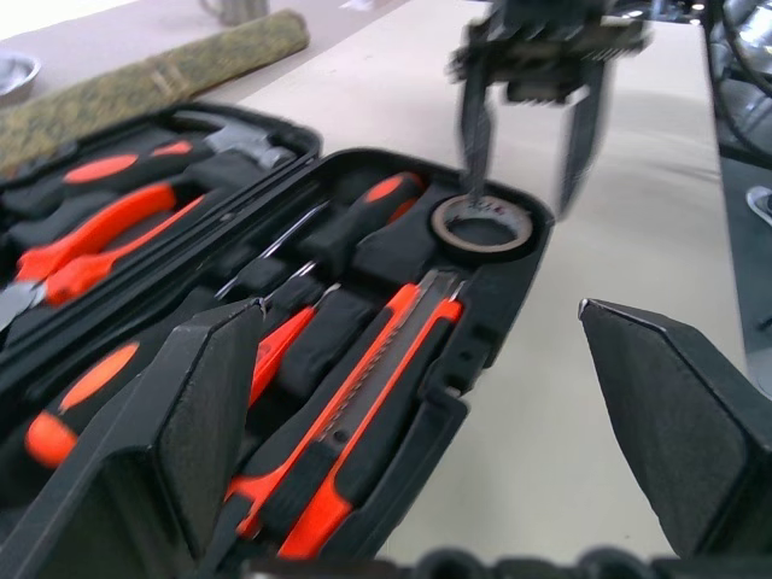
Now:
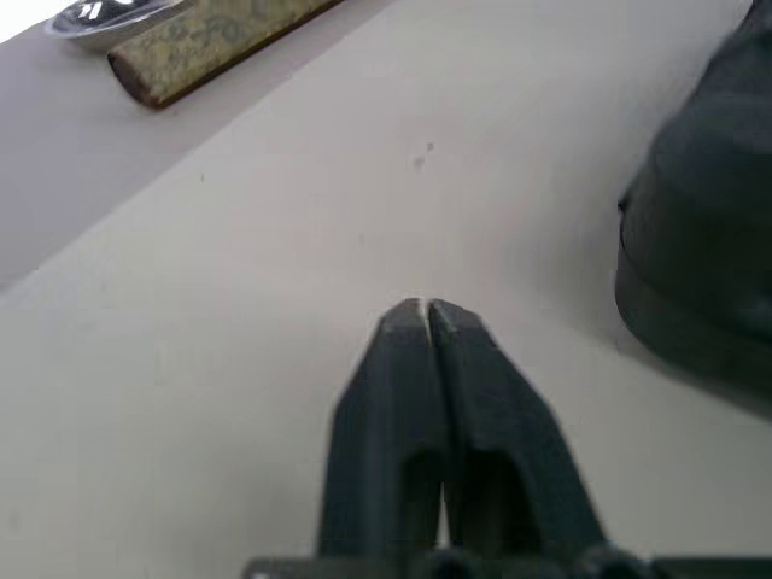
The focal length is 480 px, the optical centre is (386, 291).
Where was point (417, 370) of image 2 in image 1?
on the gripper
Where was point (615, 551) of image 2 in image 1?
on the gripper
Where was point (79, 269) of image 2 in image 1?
out of view
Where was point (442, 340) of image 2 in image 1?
on the gripper
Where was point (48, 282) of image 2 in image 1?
out of view
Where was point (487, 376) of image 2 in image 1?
on the gripper
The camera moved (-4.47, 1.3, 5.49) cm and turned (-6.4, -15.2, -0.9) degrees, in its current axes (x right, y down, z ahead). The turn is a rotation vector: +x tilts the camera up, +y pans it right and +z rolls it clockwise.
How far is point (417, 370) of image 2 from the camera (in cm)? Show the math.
Match in image 1: it moves with the camera, so can't triangulate
Depth by eye ≈ 6.9 cm
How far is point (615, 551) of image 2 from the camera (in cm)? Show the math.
Match in image 1: it moves with the camera, so can't triangulate
Depth by eye ≈ 5.7 cm
